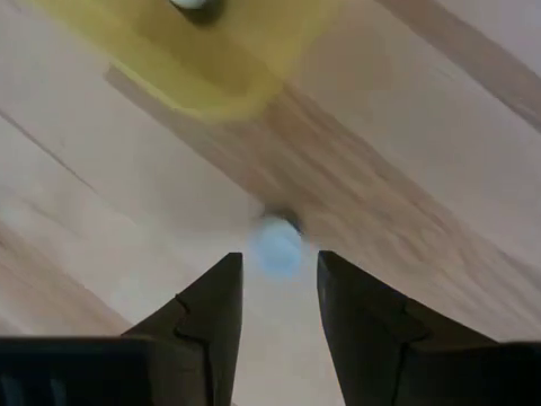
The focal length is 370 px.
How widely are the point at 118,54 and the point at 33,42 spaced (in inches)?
1.56

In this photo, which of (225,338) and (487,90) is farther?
(487,90)

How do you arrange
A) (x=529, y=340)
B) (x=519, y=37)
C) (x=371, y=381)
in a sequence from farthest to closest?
(x=529, y=340)
(x=519, y=37)
(x=371, y=381)

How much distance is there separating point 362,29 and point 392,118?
36 millimetres

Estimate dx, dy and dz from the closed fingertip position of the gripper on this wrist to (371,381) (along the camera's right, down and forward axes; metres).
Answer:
(0.016, 0.015, -0.038)

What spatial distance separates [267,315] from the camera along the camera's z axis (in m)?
0.167

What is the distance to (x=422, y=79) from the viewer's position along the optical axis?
0.477 ft

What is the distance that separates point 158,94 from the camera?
153 mm

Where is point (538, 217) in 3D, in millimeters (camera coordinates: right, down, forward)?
(108, 6, 152)

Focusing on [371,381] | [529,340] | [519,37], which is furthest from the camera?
[529,340]

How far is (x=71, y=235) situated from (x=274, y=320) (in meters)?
0.103

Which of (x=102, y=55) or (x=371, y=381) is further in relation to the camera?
(x=102, y=55)

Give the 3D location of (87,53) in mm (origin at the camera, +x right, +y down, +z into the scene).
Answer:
(-79, -64, 152)

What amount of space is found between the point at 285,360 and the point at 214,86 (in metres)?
0.127

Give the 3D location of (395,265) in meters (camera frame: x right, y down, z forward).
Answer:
(0.053, 0.027, 0.160)

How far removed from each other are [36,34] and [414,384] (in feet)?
0.609

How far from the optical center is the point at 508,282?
0.158 meters

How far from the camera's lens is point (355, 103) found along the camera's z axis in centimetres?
14.8

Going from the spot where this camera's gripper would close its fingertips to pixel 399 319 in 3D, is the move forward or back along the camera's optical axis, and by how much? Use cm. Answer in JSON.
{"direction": "back", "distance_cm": 4.3}

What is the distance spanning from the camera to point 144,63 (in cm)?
15.1

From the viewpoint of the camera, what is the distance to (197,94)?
0.152 meters

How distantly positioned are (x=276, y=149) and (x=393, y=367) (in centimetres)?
10.6

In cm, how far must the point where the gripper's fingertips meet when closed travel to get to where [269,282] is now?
5.7

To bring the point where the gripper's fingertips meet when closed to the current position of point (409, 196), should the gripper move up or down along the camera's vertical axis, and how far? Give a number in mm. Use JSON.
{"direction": "up", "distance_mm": 23}

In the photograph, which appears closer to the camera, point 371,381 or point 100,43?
point 371,381

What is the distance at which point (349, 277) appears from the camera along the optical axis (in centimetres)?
8.7

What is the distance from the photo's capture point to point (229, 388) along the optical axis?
0.084 m
